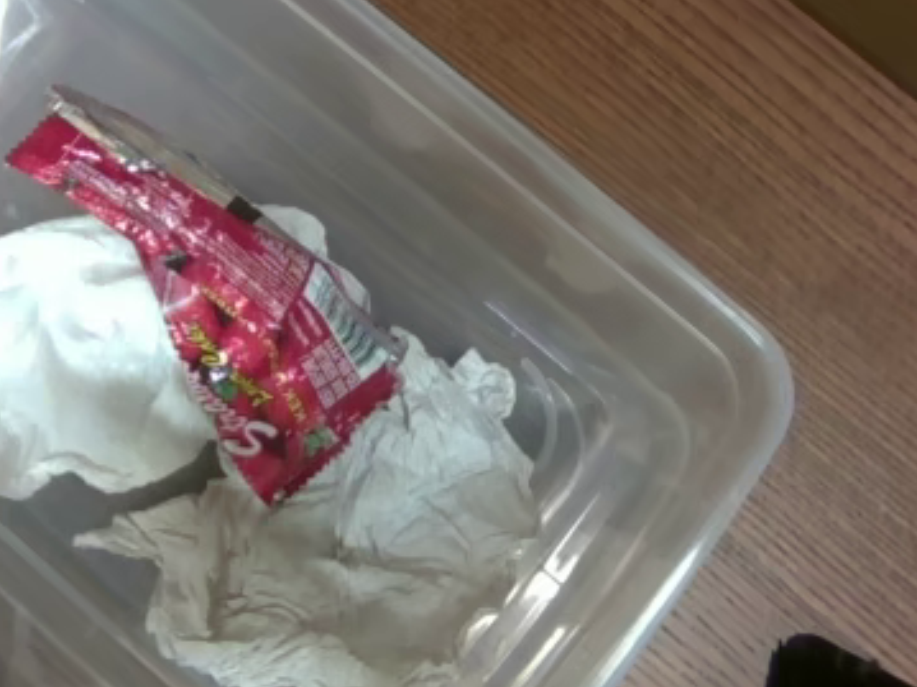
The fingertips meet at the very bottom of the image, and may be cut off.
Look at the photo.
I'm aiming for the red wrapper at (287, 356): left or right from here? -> left
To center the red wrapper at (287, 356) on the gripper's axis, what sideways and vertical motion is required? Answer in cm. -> left 2.5cm and down 3.2cm
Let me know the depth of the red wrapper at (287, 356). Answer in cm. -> approximately 24.8cm
